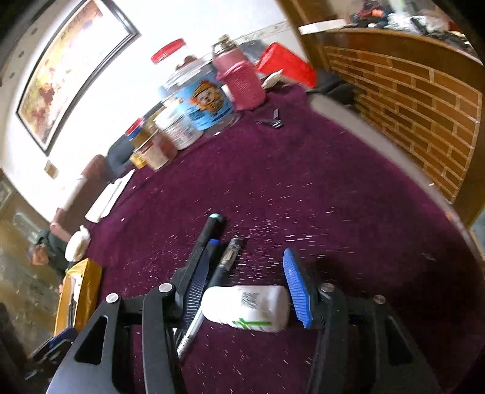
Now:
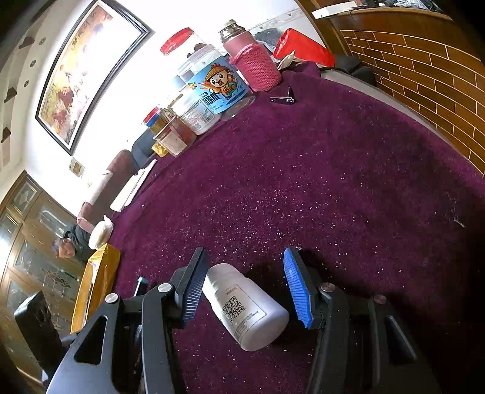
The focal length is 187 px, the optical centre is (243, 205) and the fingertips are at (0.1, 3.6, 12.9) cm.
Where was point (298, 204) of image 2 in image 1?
[288, 235]
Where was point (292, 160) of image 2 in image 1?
[280, 189]
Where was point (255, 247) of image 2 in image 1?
[249, 273]
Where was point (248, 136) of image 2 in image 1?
[234, 159]
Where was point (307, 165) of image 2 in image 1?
[294, 195]
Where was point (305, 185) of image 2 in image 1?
[293, 216]
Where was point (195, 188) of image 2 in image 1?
[180, 207]
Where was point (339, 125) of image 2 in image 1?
[325, 159]
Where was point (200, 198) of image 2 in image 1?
[187, 219]
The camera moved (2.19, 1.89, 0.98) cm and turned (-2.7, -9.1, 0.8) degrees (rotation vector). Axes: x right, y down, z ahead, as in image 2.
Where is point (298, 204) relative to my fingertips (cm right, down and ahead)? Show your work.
In image 1: (288, 235)
Lens distortion: small
With the camera's turn undone = (288, 235) rotated by (2.7, 9.1, -0.8) degrees = (321, 226)
Shift in x = 321 - 298 = 23 px
Pixels from centre = 321 - 243 = 78 px
Depth = (focal length · move right - pixels from centre · move ahead) / shift = (187 · 2.19 - 78 · 0.98) / 23 = (409.53 - 76.44) / 23 = 333.09 / 23 = 14.5 cm
Right of the camera = (x - centre x) · depth / focal length = (298 - 243) · 14.5 / 187 = 4.3 cm
Down from the camera = (y - centre y) · depth / focal length = (204 - 205) · 14.5 / 187 = -0.1 cm
From the fingertips = (right, down, depth) - fingertips = (4.3, -0.1, 14.5) - (0.1, 3.6, 12.9) = (4.2, -3.7, 1.6) cm
Is that point where the fingertips would close? no
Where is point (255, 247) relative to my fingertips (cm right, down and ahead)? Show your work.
In image 1: (249, 273)
Lens distortion: small
With the camera's turn undone = (249, 273) rotated by (2.7, 9.1, -0.8) degrees = (280, 264)
Shift in x = 280 - 255 = 25 px
Pixels from centre = 280 - 243 = 37 px
Depth = (focal length · move right - pixels from centre · move ahead) / shift = (187 · 2.19 - 37 · 0.98) / 25 = (409.53 - 36.26) / 25 = 373.27 / 25 = 14.9 cm
Right of the camera = (x - centre x) · depth / focal length = (255 - 243) · 14.9 / 187 = 1.0 cm
Down from the camera = (y - centre y) · depth / focal length = (247 - 205) · 14.9 / 187 = 3.3 cm
From the fingertips = (right, down, depth) - fingertips = (1.0, 3.3, 14.9) - (0.1, 3.6, 12.9) = (0.9, -0.3, 2.0) cm
Is that point where the fingertips would close? no
